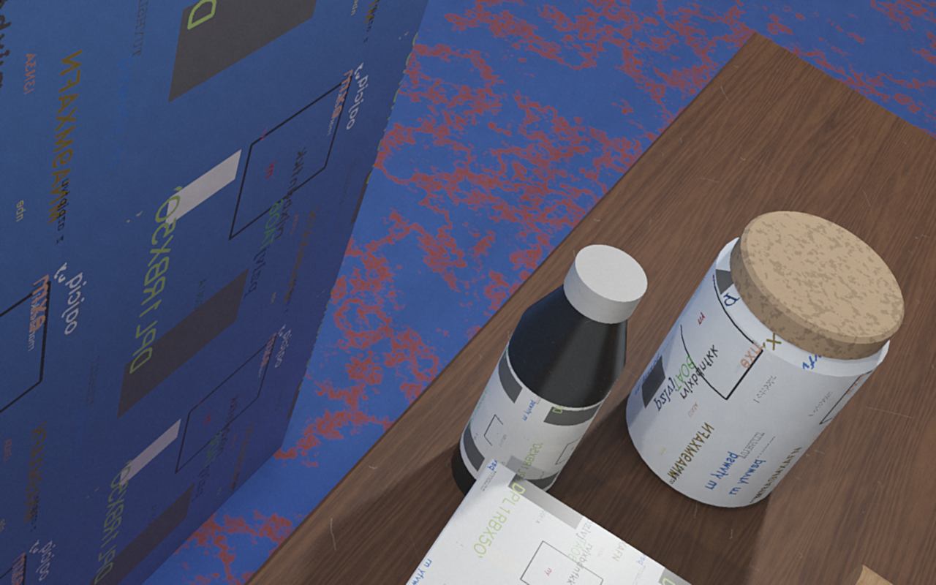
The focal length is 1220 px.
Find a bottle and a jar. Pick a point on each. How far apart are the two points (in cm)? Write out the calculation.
Bottle: at (553, 372), depth ≈ 48.6 cm
Jar: at (763, 357), depth ≈ 52.1 cm
Offset across the image ≈ 9.2 cm
Depth offset = 52.1 − 48.6 = 3.5 cm
Distance = √(offset across the image² + depth offset²) = √(9.2² + 3.5²) = 9.8 cm
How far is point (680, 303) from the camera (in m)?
0.69
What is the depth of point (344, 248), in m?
1.30
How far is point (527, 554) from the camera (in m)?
0.47
